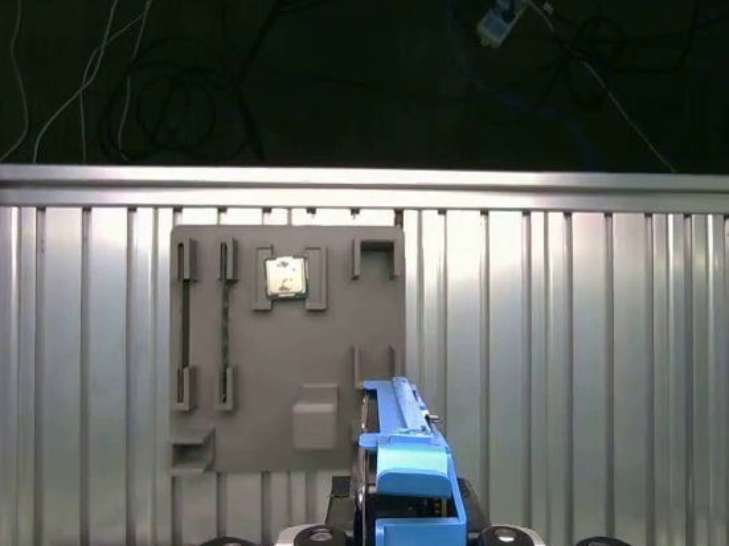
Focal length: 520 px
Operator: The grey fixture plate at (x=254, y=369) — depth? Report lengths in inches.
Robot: 18 in or so.
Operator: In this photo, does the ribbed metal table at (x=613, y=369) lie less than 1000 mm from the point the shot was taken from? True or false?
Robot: True
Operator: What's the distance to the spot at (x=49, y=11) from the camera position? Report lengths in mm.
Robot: Around 1333 mm.
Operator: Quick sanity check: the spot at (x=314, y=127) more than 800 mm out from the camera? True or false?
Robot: True
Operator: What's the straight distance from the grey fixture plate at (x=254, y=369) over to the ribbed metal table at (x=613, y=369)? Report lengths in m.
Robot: My estimate is 0.33 m.
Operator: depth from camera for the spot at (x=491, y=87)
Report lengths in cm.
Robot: I'd estimate 135 cm.
